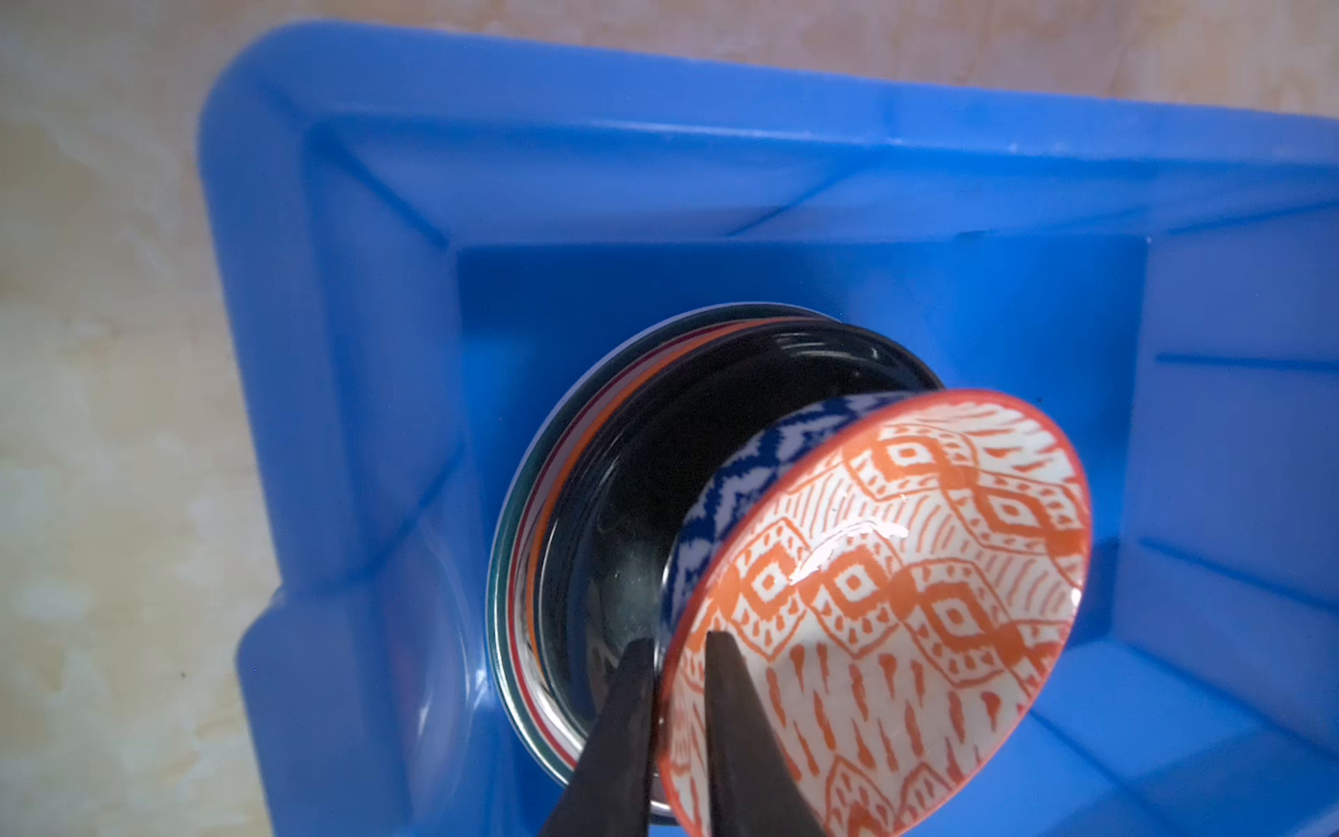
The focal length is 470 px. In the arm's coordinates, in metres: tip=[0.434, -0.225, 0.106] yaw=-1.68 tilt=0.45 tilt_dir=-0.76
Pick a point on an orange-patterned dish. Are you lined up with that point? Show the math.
Orange-patterned dish: at (892, 579)
Where the gripper would land: (670, 674)
Error right in the picture ≈ 0.077 m
Error up in the picture ≈ -0.004 m
Picture right, in the arm's axes = (cos(yaw), sin(yaw)) = (cos(-1.68), sin(-1.68)) = (-0.109, -0.994)
Picture up, in the arm's axes = (-sin(yaw), cos(yaw)) = (0.994, -0.109)
Move = error right * picture right + error up * picture up = 0.077 * (-0.109, -0.994) + (-0.004) * (0.994, -0.109) = (-0.012, -0.076) m
Goal = tip + move = (0.434, -0.225) + (-0.012, -0.076) = (0.422, -0.301) m
Length of the move = sqrt((-0.012)^2 + (-0.076)^2) = 0.077 m
Lined up (within 0.02 m)? 0.077 >= 0.02, so no
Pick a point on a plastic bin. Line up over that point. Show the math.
Plastic bin: at (327, 327)
Where the gripper would land: (670, 674)
Error right in the picture ≈ -0.055 m
Error up in the picture ≈ 0.064 m
Picture right, in the arm's axes = (cos(yaw), sin(yaw)) = (cos(-1.68), sin(-1.68)) = (-0.109, -0.994)
Picture up, in the arm's axes = (-sin(yaw), cos(yaw)) = (0.994, -0.109)
Move = error right * picture right + error up * picture up = -0.055 * (-0.109, -0.994) + 0.064 * (0.994, -0.109) = (0.070, 0.048) m
Goal = tip + move = (0.434, -0.225) + (0.070, 0.048) = (0.504, -0.177) m
Length of the move = sqrt(0.070^2 + 0.048^2) = 0.085 m
Lined up to begin with (within 0.02 m)? 0.085 >= 0.02, so no
